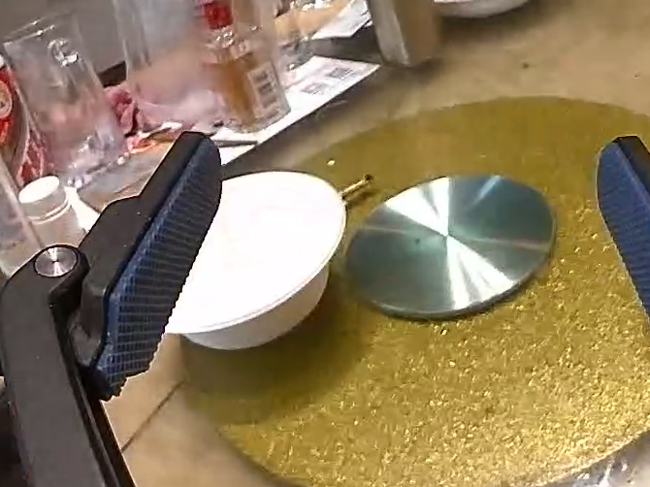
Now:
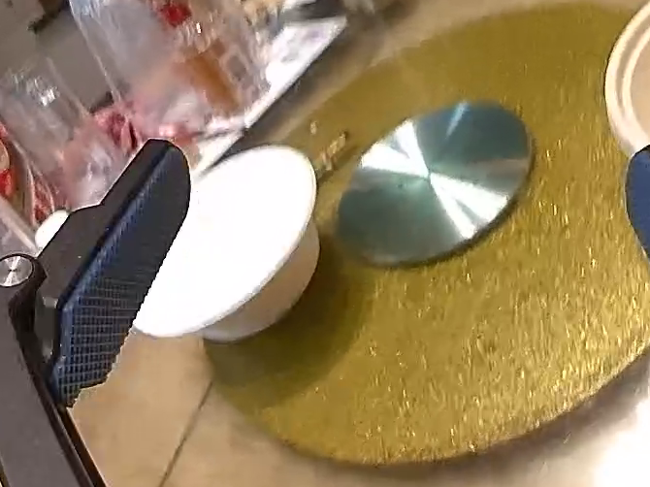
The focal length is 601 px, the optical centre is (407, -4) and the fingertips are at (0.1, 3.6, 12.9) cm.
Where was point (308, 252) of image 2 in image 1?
[319, 284]
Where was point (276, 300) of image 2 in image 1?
[277, 322]
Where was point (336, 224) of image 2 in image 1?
[344, 262]
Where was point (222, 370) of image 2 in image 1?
[197, 376]
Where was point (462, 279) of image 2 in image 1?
[467, 342]
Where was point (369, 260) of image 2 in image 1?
[373, 304]
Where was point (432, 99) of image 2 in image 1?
[457, 164]
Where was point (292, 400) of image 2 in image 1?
[270, 422]
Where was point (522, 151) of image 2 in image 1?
[544, 234]
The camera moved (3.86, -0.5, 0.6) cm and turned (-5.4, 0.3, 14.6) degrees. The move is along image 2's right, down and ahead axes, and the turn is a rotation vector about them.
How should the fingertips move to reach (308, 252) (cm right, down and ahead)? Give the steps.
Same point in image 1: (319, 284)
Lens distortion: too large to triangulate
Depth by eye ≈ 27.2 cm
Right of the camera ≈ -4.8 cm
Down from the camera ≈ 12.5 cm
From the fingertips = (right, down, depth) - fingertips = (-4.8, 12.5, 27.2) - (0.1, 3.6, 12.9) = (-4.9, 8.9, 14.3) cm
Between the fingers? no
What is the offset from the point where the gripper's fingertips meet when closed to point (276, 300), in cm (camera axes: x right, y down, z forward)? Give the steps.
Same point in image 1: (277, 322)
Lens distortion: too large to triangulate
Depth by eye ≈ 25.2 cm
Right of the camera ≈ -6.2 cm
Down from the camera ≈ 14.3 cm
From the fingertips = (right, down, depth) - fingertips = (-6.2, 14.3, 25.2) - (0.1, 3.6, 12.9) = (-6.3, 10.7, 12.3) cm
Between the fingers? no
